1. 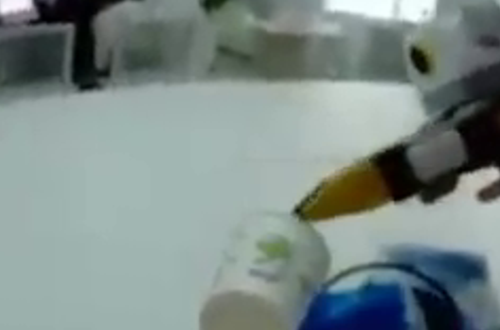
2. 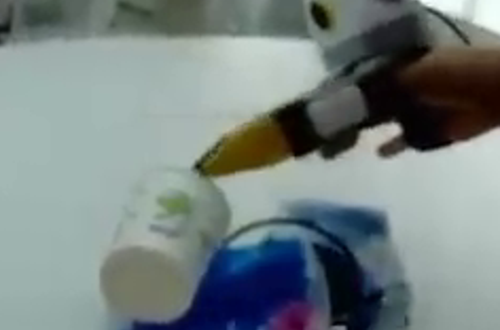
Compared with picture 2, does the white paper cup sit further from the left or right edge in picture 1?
left
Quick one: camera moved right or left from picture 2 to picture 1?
left
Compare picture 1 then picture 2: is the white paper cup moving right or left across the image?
left
